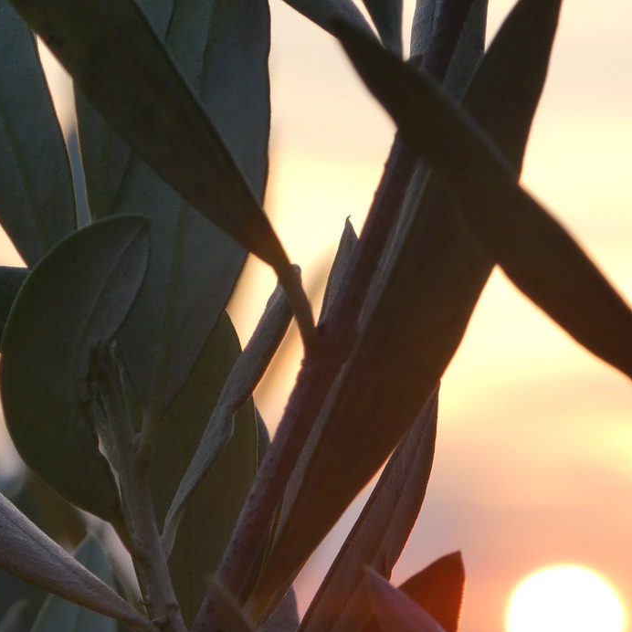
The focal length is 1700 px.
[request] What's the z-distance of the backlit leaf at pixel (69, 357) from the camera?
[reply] roughly 16.9 cm
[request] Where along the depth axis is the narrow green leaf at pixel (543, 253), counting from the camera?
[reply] roughly 14.0 cm
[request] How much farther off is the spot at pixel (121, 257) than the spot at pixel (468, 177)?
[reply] roughly 2.6 cm
